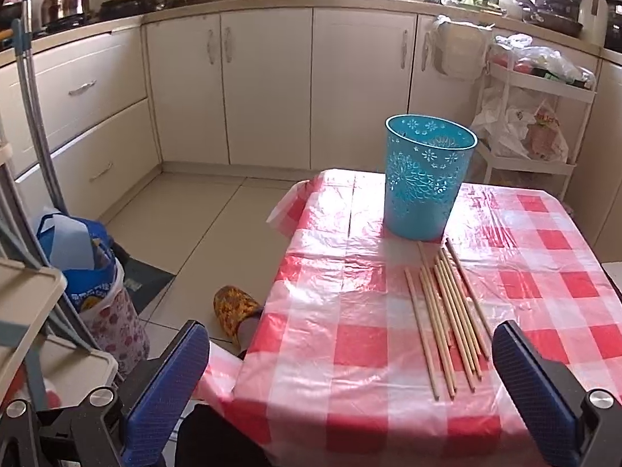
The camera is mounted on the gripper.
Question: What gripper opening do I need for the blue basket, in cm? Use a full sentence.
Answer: The real width of the blue basket is roughly 10.8 centimetres.

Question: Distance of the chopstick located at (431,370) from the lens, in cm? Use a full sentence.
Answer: Looking through the camera, the chopstick located at (431,370) is about 32.8 centimetres away.

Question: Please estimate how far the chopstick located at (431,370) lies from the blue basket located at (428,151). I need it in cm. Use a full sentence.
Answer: The straight-line distance between the chopstick located at (431,370) and the blue basket located at (428,151) is 26.1 centimetres.

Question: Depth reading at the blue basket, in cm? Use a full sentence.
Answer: The camera sees the blue basket at a depth of 42.9 centimetres.

